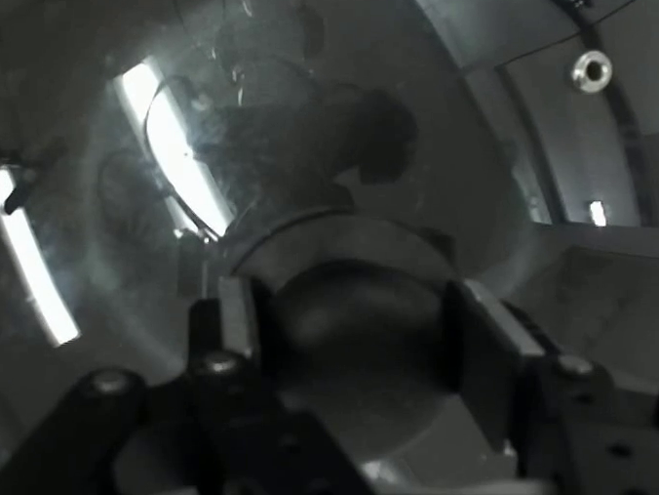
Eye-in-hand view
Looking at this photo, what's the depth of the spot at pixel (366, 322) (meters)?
The distance between the lens and the spot at pixel (366, 322) is 0.150 m.
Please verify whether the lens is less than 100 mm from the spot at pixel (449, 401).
nope
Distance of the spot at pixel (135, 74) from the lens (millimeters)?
From the viewpoint of this photo, the spot at pixel (135, 74) is 199 mm away.
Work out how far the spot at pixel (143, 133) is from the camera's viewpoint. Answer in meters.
From the viewpoint of this photo, the spot at pixel (143, 133) is 0.200 m away.
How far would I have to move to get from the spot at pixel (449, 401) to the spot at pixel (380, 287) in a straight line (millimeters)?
A straight line from the spot at pixel (449, 401) to the spot at pixel (380, 287) would be 30 mm long.
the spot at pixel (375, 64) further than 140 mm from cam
yep
